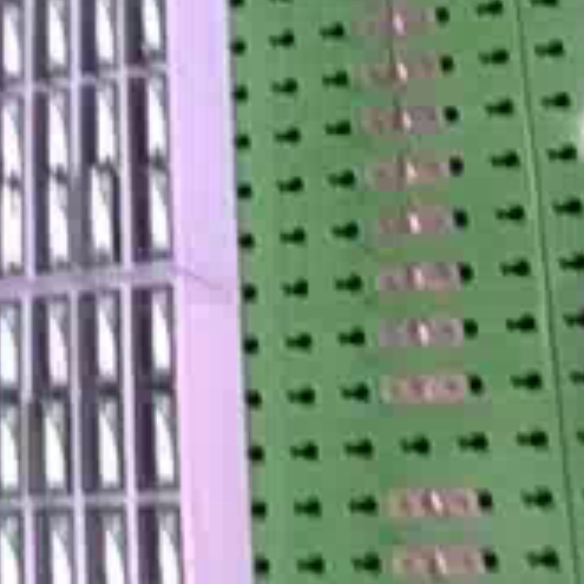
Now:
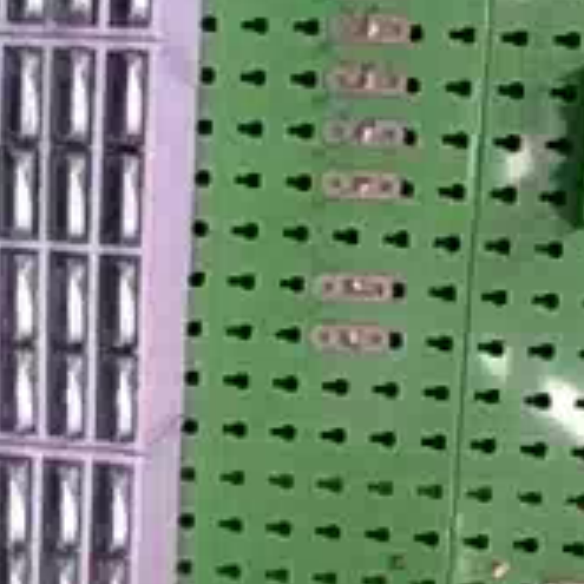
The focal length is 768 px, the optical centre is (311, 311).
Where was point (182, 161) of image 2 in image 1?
[224, 388]
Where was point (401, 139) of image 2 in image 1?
[461, 333]
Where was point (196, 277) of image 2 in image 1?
[258, 508]
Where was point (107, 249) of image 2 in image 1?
[145, 498]
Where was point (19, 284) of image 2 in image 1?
[55, 548]
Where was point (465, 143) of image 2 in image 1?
[533, 326]
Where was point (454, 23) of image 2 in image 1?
[500, 202]
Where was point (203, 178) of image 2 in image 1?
[254, 399]
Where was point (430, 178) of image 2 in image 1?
[499, 370]
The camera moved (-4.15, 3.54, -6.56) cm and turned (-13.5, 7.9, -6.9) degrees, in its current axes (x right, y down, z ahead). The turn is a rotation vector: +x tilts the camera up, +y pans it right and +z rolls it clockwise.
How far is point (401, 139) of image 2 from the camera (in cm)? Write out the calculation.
Same point in image 1: (461, 333)
Lens distortion: small
With the camera's turn undone = (461, 333) rotated by (13.5, -7.9, 6.9) degrees = (362, 163)
Disparity in x = 362 - 401 = -39 px
Pixels from centre = 362 - 311 = 51 px
Depth = (focal length * move right - pixels from centre * move ahead) / disparity = (768 * (-4.15) - 51 * (-6.56)) / (-39) = (-3187.2 - (-334.56)) / (-39) = -2852.64 / (-39) = 73.1 cm
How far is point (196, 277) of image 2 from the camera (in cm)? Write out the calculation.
Same point in image 1: (258, 508)
Lens distortion: small
With the camera's turn undone = (258, 508) rotated by (13.5, -7.9, 6.9) degrees = (141, 311)
Disparity in x = 141 - 196 = -55 px
Pixels from centre = 141 - 311 = -170 px
Depth = (focal length * move right - pixels from centre * move ahead) / disparity = (768 * (-4.15) - (-170) * (-6.56)) / (-55) = (-3187.2 - 1115.2) / (-55) = -4302.4 / (-55) = 78.2 cm
